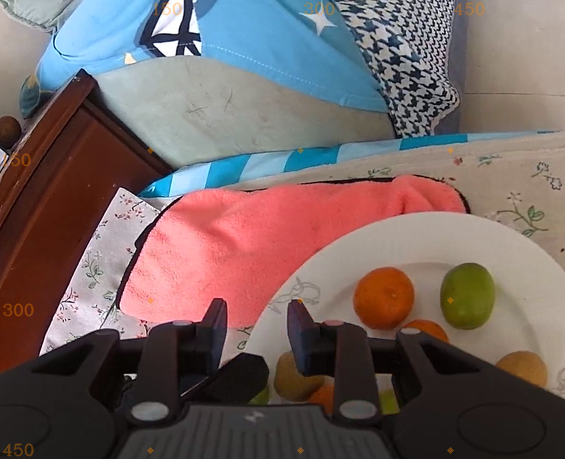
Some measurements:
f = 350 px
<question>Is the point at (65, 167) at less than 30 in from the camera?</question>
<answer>Yep</answer>
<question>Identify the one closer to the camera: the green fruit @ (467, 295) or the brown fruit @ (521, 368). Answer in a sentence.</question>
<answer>That would be the brown fruit.</answer>
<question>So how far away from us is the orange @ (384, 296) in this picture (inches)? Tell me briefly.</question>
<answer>Roughly 7 in.</answer>
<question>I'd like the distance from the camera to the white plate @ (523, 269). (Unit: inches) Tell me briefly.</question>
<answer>6 in from the camera.</answer>
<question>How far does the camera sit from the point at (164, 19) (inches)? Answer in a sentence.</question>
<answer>I'd say 9 in.</answer>
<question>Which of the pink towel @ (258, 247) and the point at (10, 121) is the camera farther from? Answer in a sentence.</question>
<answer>The point at (10, 121) is the farther one.</answer>
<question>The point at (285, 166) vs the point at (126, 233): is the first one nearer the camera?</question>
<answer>Yep</answer>
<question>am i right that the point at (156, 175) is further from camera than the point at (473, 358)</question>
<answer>Yep</answer>
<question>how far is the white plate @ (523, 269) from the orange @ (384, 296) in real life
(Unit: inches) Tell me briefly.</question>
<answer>Estimated: 3 in.</answer>
